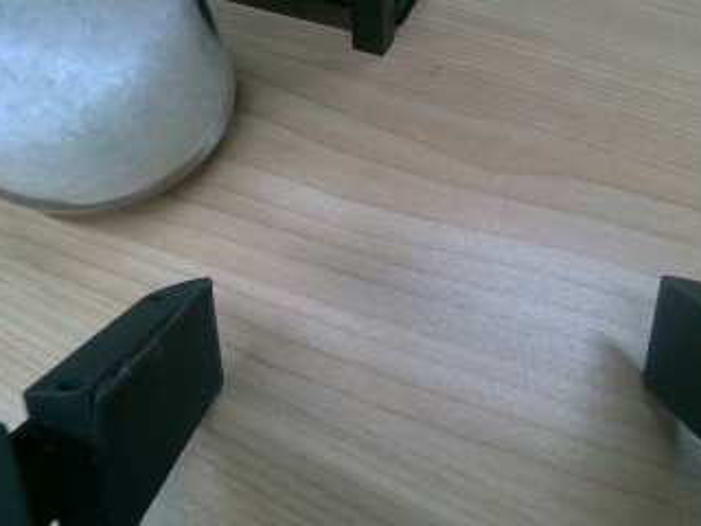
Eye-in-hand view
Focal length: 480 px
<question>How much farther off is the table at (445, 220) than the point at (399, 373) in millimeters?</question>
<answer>22 mm behind.</answer>
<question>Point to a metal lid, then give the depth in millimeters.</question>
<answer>This photo doesn't show any metal lid.</answer>
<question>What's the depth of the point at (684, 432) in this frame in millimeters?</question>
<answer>117 mm or so.</answer>
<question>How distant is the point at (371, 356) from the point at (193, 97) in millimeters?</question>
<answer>Somewhere around 94 mm.</answer>
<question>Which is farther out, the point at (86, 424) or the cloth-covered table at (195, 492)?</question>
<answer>I don't see the cloth-covered table anywhere in the frame.</answer>
